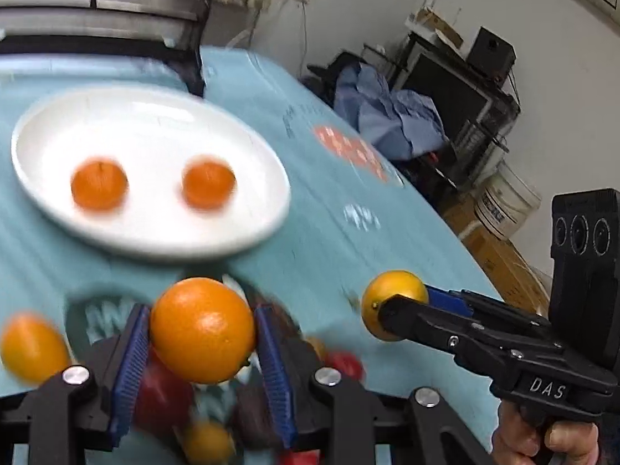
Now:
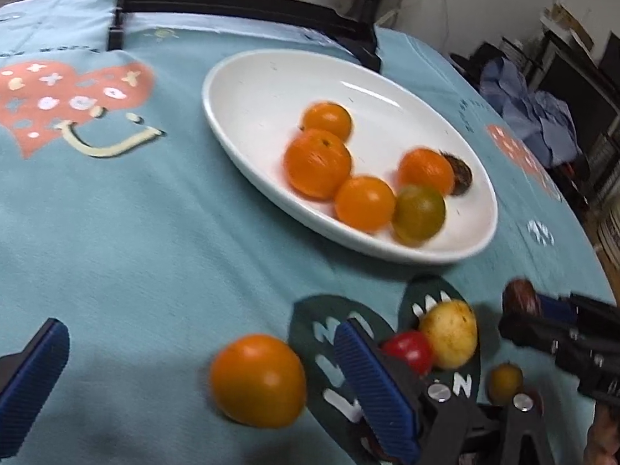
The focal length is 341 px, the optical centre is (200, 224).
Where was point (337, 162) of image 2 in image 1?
[109, 183]
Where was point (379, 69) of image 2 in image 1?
[202, 90]
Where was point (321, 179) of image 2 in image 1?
[98, 198]
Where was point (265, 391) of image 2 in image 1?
[30, 355]
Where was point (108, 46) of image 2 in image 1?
out of view
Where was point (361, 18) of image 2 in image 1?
[188, 46]
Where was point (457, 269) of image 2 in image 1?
[248, 259]
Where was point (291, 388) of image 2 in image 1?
[51, 357]
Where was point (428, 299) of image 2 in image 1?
hidden
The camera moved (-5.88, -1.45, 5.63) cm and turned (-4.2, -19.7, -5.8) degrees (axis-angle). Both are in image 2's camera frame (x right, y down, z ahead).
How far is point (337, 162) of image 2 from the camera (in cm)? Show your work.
In image 1: (109, 183)
Lens distortion: too large to triangulate
Estimated depth: about 19.0 cm
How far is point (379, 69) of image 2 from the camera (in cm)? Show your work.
In image 1: (202, 90)
Lens distortion: too large to triangulate
Estimated depth: about 39.1 cm
